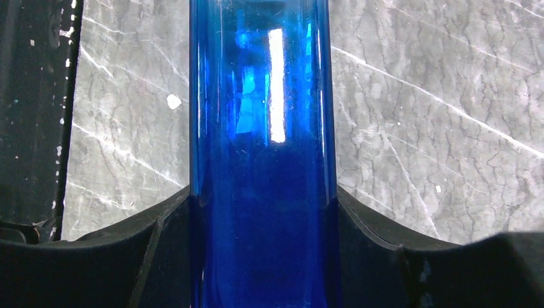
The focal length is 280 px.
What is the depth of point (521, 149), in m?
0.172
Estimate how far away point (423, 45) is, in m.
0.176
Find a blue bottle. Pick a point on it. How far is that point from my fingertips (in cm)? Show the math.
Where the fingertips would meet: at (266, 187), depth ≈ 14.9 cm
Blue bottle: at (265, 261), depth ≈ 10.6 cm
Forward = object depth − fingertip depth = 10.6 − 14.9 = -4.3 cm
Right of the fingertips ≈ 0.1 cm
Down from the fingertips ≈ 2.3 cm
Total distance = √(forward² + right² + down²) = √((-4.3)² + 0.1² + 2.3²) = 4.9 cm
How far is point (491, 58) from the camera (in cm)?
17.3
